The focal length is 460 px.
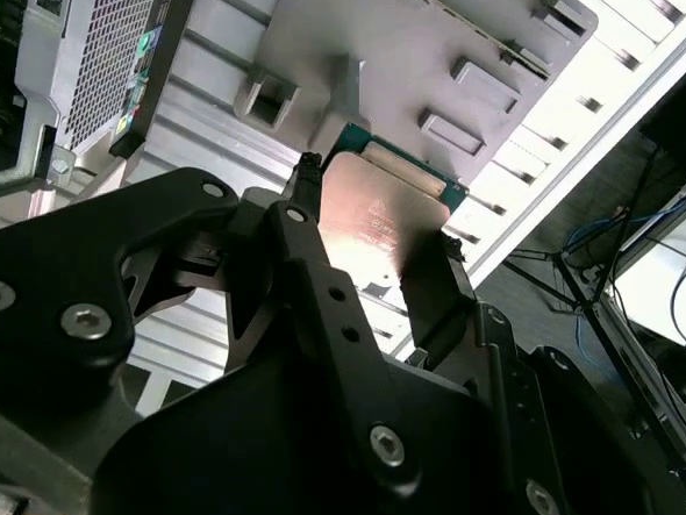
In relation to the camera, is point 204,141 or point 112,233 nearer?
point 112,233

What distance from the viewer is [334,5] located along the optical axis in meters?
0.339

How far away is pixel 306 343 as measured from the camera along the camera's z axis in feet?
0.255

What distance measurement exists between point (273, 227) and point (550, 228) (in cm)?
150.2

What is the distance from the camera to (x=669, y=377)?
174.7cm

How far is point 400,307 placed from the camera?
0.527m

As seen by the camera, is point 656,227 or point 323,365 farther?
point 656,227

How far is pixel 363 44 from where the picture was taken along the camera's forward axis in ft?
1.165

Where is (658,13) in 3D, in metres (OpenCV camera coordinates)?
(0.237, -0.184, 0.343)

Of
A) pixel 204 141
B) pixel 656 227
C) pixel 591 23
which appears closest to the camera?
pixel 591 23

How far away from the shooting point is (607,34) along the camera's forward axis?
353 mm

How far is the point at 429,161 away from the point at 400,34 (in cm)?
11.0

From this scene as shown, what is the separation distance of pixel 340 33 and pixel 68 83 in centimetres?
20.1

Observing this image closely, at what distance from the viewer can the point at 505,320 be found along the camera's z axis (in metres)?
0.120

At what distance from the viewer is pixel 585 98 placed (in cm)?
38.3

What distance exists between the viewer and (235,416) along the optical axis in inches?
2.49

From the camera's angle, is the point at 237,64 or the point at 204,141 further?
the point at 204,141

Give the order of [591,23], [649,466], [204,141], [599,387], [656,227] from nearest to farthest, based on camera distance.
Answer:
1. [649,466]
2. [591,23]
3. [204,141]
4. [656,227]
5. [599,387]

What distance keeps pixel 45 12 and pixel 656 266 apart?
1.582m

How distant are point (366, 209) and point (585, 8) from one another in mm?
292

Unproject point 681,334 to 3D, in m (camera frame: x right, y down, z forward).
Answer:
(1.125, 0.255, 1.531)

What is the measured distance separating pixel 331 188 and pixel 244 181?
0.311 metres

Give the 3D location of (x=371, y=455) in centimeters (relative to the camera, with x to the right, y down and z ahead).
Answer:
(0.4, 2.6, 6.0)
